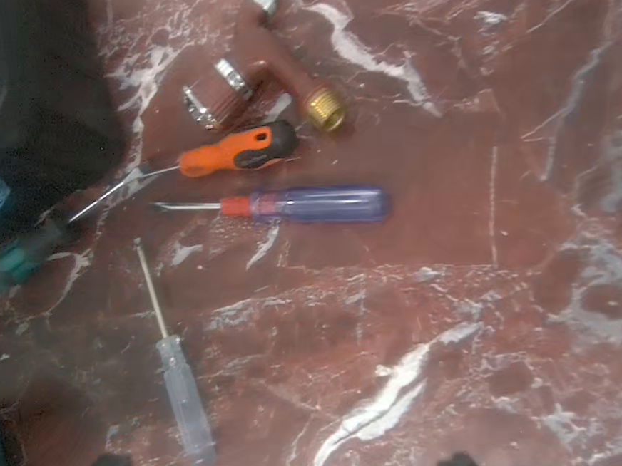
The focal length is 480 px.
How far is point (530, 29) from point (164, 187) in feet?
0.82

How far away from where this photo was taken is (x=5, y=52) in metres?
0.25

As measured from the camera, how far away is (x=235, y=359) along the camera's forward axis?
30.2 cm

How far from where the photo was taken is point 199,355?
1.023ft

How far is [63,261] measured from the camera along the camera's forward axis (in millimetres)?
364

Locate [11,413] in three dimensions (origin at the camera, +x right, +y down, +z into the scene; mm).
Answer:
(-231, 128, 360)

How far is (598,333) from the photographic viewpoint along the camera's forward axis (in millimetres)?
240

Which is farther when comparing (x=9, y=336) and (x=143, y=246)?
(x=9, y=336)

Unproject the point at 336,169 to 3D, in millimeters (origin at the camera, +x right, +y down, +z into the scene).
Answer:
(14, -37, 296)

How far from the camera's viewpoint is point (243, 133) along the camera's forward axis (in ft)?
0.96

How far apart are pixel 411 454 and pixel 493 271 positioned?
0.10 m

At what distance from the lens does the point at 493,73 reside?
27.1 cm

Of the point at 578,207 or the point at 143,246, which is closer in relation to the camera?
the point at 578,207

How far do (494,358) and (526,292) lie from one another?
3.5cm

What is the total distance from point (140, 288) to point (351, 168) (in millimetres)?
167

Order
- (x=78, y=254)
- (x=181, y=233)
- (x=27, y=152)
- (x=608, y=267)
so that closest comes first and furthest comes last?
(x=608, y=267)
(x=27, y=152)
(x=181, y=233)
(x=78, y=254)

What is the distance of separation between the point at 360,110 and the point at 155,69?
0.17 metres

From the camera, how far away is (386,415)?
267mm

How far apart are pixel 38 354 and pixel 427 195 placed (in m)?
0.30

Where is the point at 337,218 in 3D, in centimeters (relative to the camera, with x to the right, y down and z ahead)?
(1.4, -0.9, 28.0)

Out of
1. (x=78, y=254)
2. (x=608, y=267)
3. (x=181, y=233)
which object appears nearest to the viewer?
(x=608, y=267)

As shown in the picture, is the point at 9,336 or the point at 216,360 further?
the point at 9,336

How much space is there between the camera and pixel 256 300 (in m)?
0.30
